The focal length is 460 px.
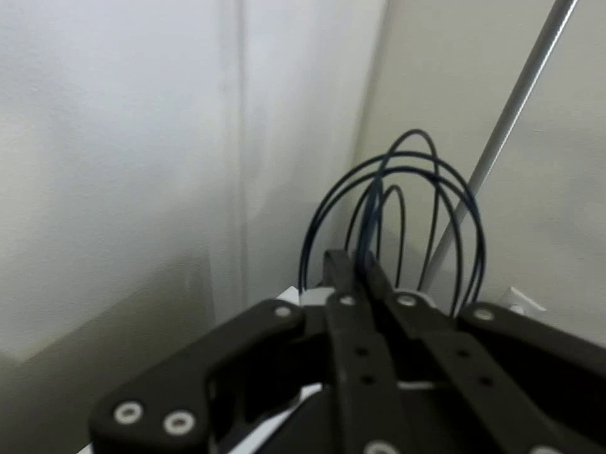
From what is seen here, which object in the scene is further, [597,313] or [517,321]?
[597,313]

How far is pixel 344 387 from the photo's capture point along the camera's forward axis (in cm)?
8.6

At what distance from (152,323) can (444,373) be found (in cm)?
82.0

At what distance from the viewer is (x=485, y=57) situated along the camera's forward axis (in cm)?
75.4

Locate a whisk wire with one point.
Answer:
(370, 220)

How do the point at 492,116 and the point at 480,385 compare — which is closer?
the point at 480,385

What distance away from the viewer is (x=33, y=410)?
725 mm

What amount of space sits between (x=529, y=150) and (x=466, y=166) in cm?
12.1

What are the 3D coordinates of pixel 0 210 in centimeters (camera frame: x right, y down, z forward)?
(-33.6, -1.8, 49.3)

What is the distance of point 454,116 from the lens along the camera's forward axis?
33.10 inches

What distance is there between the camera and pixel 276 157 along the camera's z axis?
0.838 meters

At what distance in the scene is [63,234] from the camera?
0.576 metres

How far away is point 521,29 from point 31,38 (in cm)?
64.4

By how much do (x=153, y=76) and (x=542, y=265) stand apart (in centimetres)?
71.3

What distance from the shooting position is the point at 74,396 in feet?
2.583

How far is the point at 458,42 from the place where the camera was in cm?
77.4

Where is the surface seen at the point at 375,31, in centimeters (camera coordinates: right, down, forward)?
(12.9, -35.3, 84.6)

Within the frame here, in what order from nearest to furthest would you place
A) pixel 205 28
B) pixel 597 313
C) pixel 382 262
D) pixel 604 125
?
pixel 205 28, pixel 604 125, pixel 597 313, pixel 382 262
